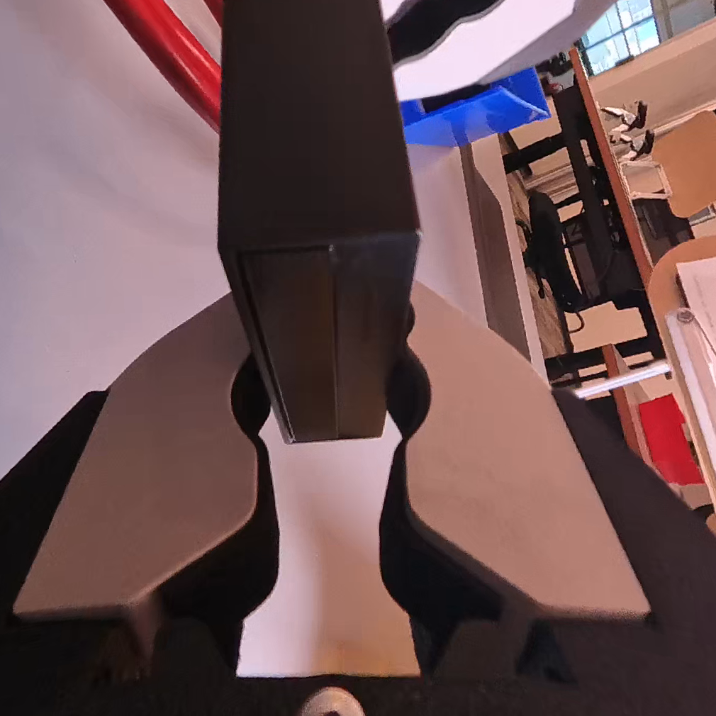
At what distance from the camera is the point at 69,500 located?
0.244 feet

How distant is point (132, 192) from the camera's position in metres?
0.208

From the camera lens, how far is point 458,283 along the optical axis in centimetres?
51.8

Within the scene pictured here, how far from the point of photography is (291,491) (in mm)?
244

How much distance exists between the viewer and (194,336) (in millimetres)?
105

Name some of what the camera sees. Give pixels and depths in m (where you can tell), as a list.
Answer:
- blue bin (469, 102)
- switch (308, 124): 0.069 m

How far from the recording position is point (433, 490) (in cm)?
7.8
